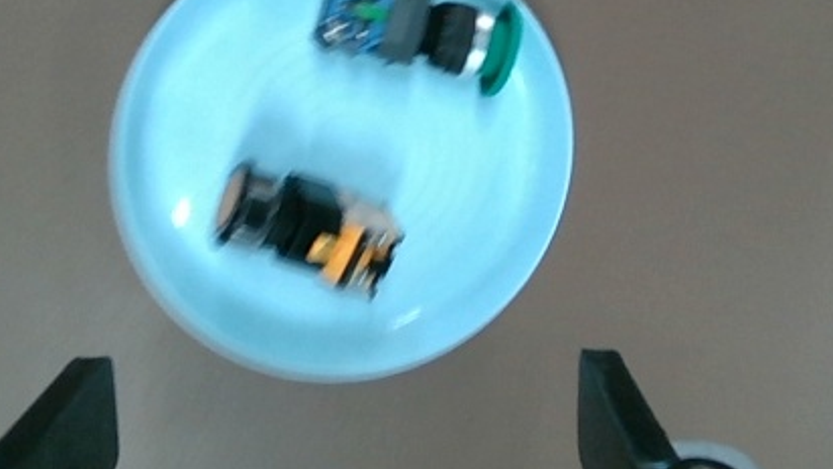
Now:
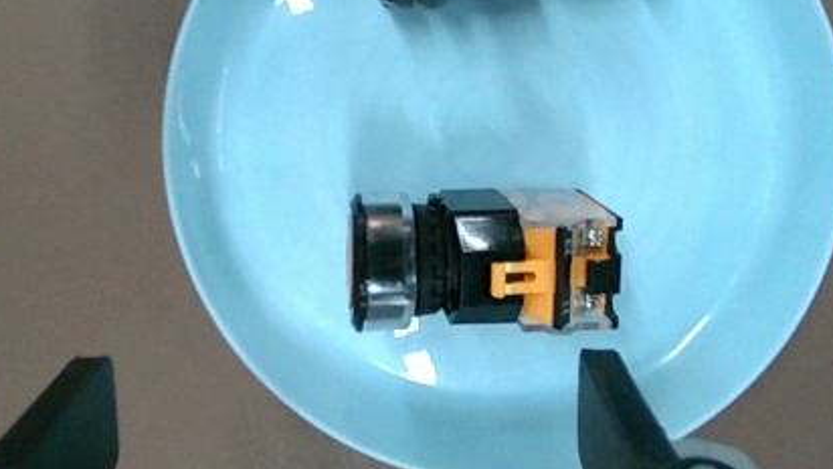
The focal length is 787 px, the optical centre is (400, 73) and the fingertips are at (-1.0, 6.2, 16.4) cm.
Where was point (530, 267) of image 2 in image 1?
[338, 246]
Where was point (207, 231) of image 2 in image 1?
[130, 142]
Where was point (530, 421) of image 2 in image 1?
[295, 334]
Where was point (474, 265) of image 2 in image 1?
[305, 235]
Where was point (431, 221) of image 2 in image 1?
[288, 197]
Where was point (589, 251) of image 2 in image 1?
[376, 249]
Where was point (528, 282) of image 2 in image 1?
[333, 254]
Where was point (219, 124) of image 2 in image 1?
[164, 74]
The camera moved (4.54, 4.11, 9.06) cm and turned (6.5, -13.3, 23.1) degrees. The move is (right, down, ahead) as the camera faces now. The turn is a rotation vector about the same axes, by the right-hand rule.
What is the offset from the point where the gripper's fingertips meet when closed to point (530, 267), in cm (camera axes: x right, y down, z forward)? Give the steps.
Same point in image 1: (338, 246)
Lens distortion: small
Without the rotation = (338, 246) rotated by (-6.5, 13.3, -23.1) degrees = (614, 318)
Disparity in x = 614 - 530 = 84 px
Pixels from centre = 614 - 400 = 214 px
Depth = (focal length * move right - pixels from centre * move ahead) / disparity = (787 * 4.54 - 214 * 9.06) / 84 = (3572.98 - 1938.84) / 84 = 1634.14 / 84 = 19.5 cm
Right of the camera = (x - centre x) * depth / focal length = (530 - 400) * 19.5 / 787 = 3.2 cm
Down from the camera = (y - centre y) * depth / focal length = (267 - 73) * 19.5 / 787 = 4.8 cm
Offset = (right, down, depth) - fingertips = (3.2, 4.8, 19.5) - (-1.0, 6.2, 16.4) = (4.2, -1.4, 3.1) cm
Between the fingers? no
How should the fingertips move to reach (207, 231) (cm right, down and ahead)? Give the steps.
Same point in image 1: (130, 142)
Lens distortion: small
Without the rotation = (130, 142) rotated by (-6.5, 13.3, -23.1) degrees = (378, 289)
Disparity in x = 378 - 207 = 171 px
Pixels from centre = 378 - 400 = -22 px
Depth = (focal length * move right - pixels from centre * move ahead) / disparity = (787 * 4.54 - (-22) * 9.06) / 171 = (3572.98 - (-199.32)) / 171 = 3772.3 / 171 = 22.1 cm
Right of the camera = (x - centre x) * depth / focal length = (207 - 400) * 22.1 / 787 = -5.4 cm
Down from the camera = (y - centre y) * depth / focal length = (231 - 73) * 22.1 / 787 = 4.4 cm
Offset = (right, down, depth) - fingertips = (-5.4, 4.4, 22.1) - (-1.0, 6.2, 16.4) = (-4.4, -1.8, 5.7) cm
Between the fingers? no
